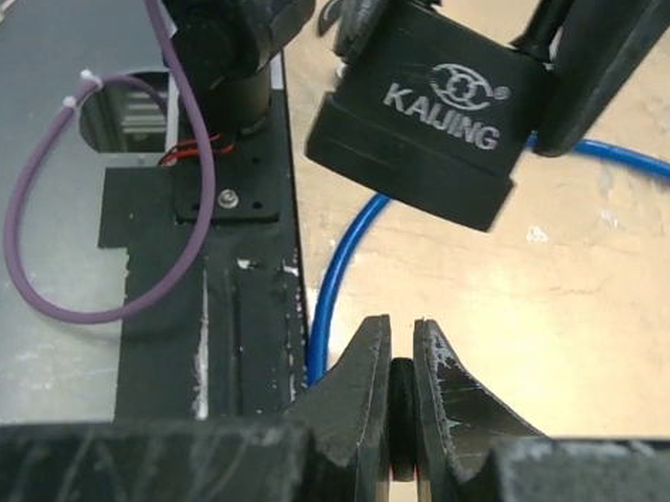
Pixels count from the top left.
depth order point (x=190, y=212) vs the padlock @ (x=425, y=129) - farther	point (x=190, y=212)
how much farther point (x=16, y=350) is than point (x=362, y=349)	26 centimetres
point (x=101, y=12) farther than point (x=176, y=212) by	10 centimetres
